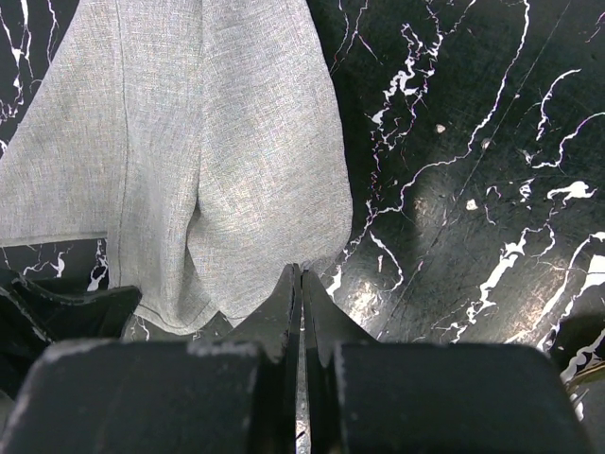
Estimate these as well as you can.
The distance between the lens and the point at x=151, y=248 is 0.255 meters.
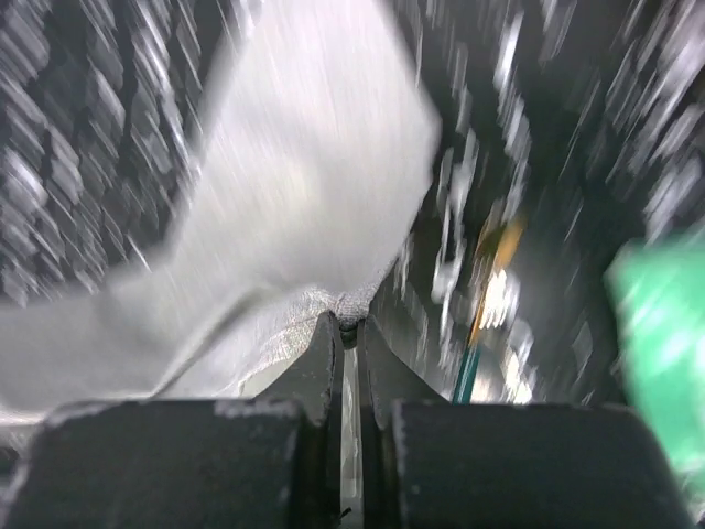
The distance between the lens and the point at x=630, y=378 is 0.314 meters.
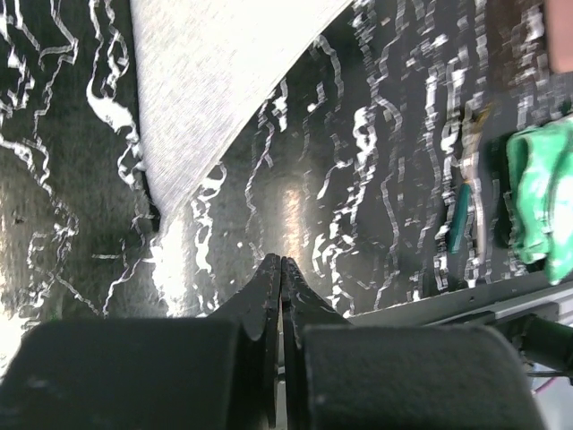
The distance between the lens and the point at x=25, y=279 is 0.209 meters.
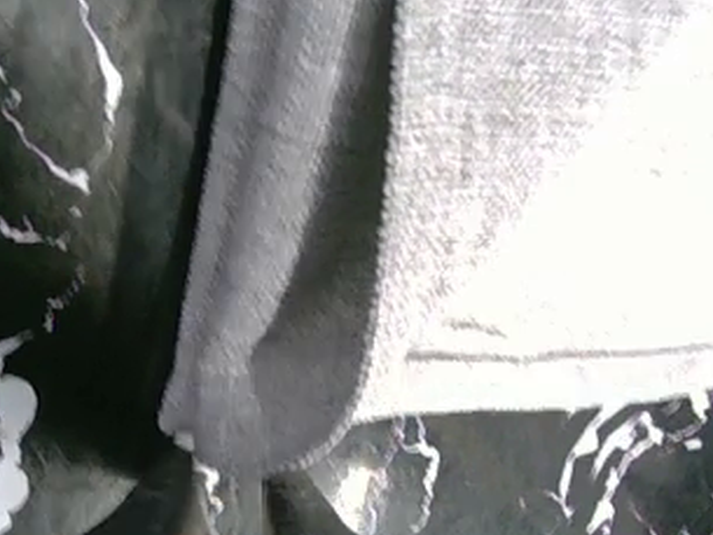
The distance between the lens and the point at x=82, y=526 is 0.140 meters.
